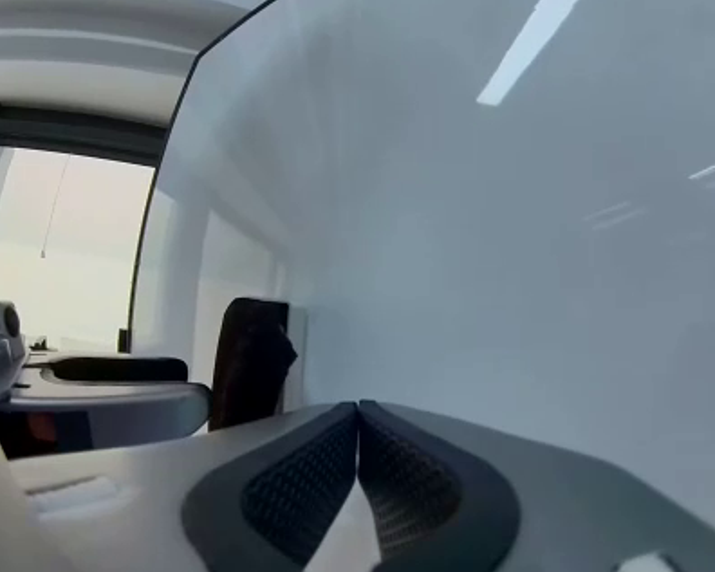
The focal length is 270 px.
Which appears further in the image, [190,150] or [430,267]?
[190,150]

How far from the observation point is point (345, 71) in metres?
0.20

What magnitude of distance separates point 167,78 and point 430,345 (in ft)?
3.01

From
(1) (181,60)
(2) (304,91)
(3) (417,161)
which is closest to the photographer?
(3) (417,161)

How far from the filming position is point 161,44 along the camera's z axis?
0.53m

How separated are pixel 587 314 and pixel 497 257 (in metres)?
0.05

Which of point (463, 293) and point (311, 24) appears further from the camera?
point (311, 24)

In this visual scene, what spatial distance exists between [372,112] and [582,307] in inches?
7.30

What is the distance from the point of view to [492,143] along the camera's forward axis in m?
0.14

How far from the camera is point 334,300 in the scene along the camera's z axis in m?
0.18

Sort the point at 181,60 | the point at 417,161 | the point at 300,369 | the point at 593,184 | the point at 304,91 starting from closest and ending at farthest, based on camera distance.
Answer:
1. the point at 593,184
2. the point at 417,161
3. the point at 300,369
4. the point at 304,91
5. the point at 181,60

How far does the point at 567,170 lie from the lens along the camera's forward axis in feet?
0.38

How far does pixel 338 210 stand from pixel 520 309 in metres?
0.13

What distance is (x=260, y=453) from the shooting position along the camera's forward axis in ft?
0.22

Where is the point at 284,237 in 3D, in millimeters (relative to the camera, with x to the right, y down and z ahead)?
(-58, -38, 210)

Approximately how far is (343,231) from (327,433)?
0.423 ft

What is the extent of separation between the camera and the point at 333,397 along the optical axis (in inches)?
6.82

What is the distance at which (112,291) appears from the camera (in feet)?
2.49

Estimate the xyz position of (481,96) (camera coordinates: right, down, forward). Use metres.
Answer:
(0.079, -0.120, 0.142)

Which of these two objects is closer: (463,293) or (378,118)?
(463,293)

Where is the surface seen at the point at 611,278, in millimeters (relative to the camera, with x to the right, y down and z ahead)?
(123, -1, 104)

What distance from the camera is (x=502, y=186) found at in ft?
0.44

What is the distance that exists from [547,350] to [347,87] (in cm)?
23.8
